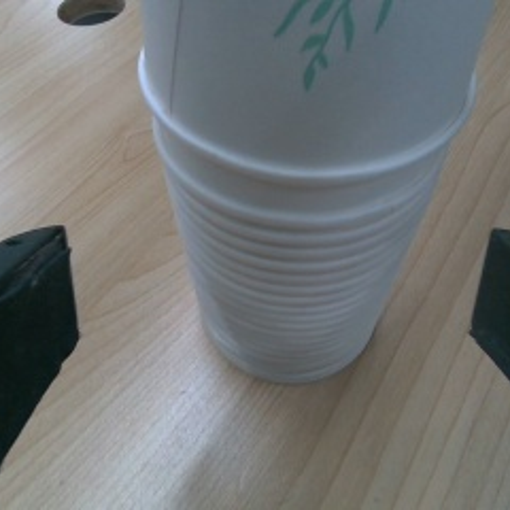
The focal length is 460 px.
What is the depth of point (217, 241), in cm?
11.1
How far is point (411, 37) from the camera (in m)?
0.069
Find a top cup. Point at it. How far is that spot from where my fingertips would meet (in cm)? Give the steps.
Where the fingertips would meet: at (287, 263), depth ~ 11.2 cm
Top cup: at (311, 83), depth ~ 7.2 cm
Forward = object depth - fingertip depth = 7.2 - 11.2 = -4.0 cm
Right of the fingertips ~ 0.0 cm
Down from the fingertips ~ -2.9 cm
Distance = sqrt(forward**2 + right**2 + down**2) = sqrt((-4.0)**2 + 0.0**2 + (-2.9)**2) = 4.9 cm
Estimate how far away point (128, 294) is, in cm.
19.7
